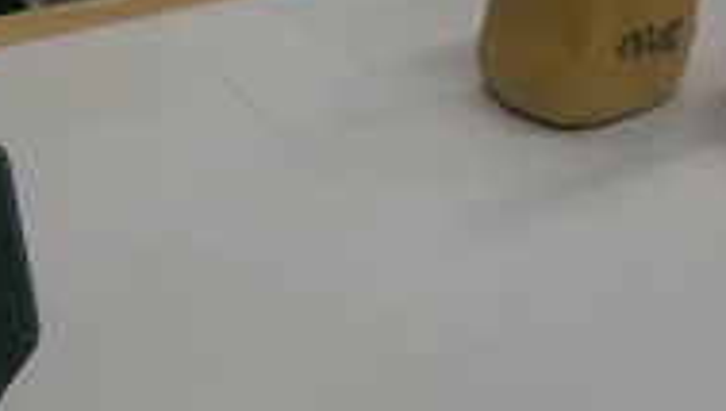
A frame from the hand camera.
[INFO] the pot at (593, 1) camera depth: 28 cm.
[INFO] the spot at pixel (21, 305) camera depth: 9 cm.
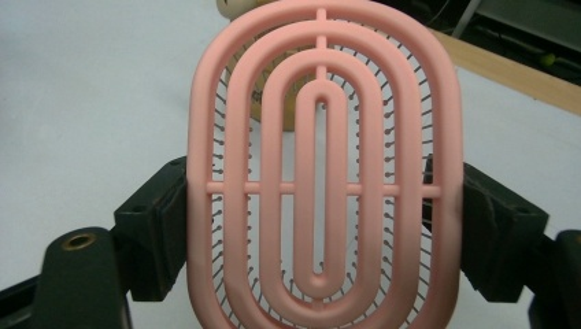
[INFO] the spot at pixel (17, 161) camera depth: 22 cm.
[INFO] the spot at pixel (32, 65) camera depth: 28 cm.
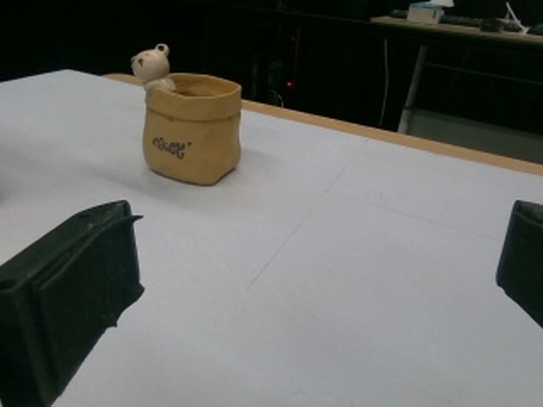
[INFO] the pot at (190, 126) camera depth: 29 cm.
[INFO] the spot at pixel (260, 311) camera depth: 20 cm.
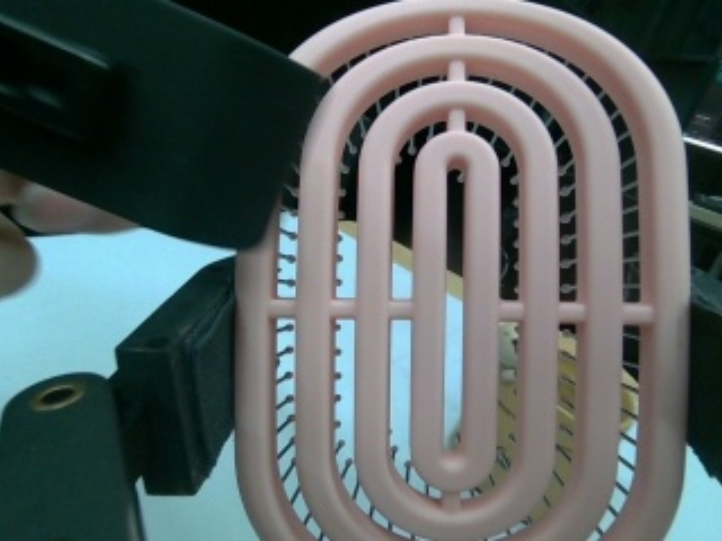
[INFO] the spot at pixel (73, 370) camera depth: 30 cm.
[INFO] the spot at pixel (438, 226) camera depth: 8 cm.
